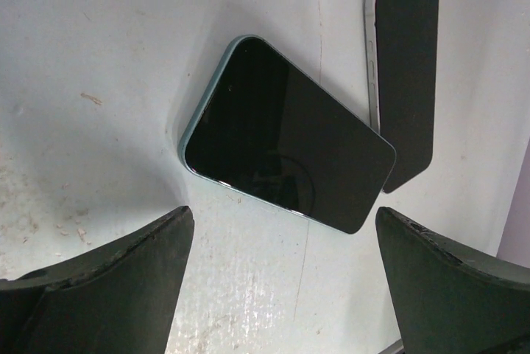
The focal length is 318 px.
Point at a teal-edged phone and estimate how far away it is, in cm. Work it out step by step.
Pixel: (289, 166)
Endpoints: (262, 199), (319, 88)
Apparent span = sqrt((319 - 262)**2 + (199 - 88)**2) = 125 px
Physical span ~ 7.1 cm
Depth = focal length * physical span / apparent span = 318 * 7.1 / 125 = 18.1 cm
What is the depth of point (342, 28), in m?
0.190
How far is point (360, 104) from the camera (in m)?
0.216
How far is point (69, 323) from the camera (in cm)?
6.6
